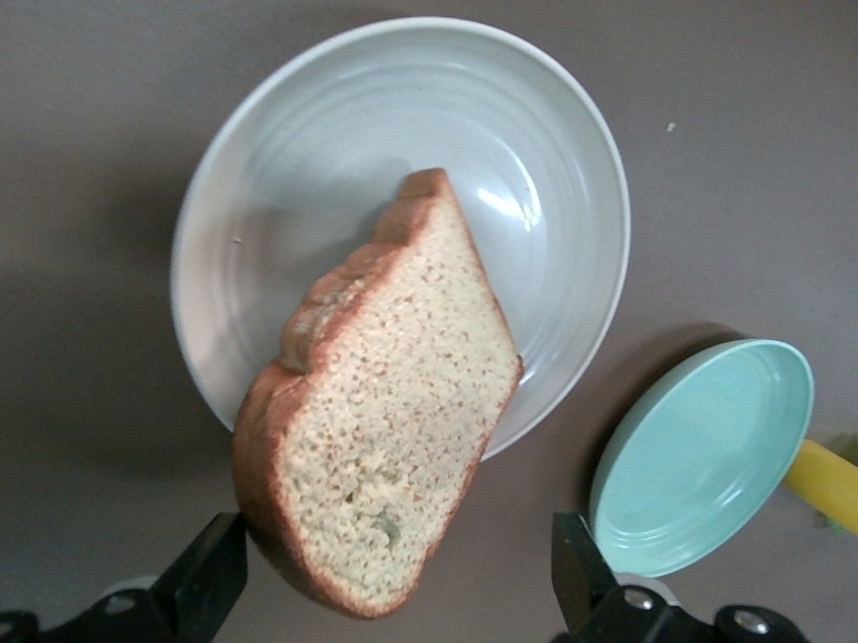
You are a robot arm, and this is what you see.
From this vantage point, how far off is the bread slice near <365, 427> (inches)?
approx. 5.9in
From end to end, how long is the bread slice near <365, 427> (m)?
approx. 0.118m
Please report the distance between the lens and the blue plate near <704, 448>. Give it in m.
approx. 0.401m
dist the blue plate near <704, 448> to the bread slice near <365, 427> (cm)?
approx. 34.6cm
